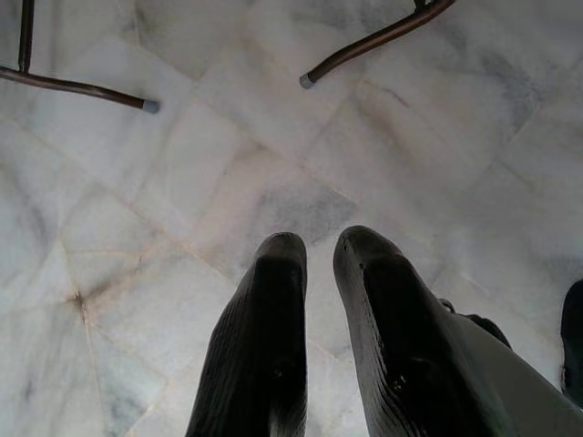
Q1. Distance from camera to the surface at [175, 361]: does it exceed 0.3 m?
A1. Yes

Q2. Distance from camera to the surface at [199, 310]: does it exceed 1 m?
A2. No

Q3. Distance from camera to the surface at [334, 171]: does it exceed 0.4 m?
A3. Yes

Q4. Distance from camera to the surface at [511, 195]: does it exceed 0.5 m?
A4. Yes

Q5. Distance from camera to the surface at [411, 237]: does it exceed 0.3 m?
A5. Yes

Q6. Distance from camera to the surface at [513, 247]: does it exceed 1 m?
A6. No

